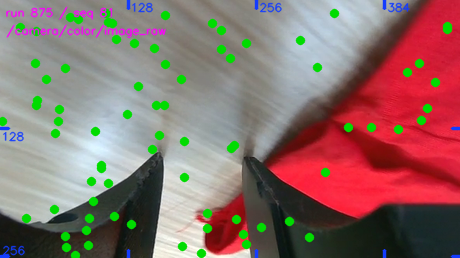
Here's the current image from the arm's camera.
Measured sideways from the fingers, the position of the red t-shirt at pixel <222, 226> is 1.0 cm right.
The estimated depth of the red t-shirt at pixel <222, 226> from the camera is 18.2 cm.
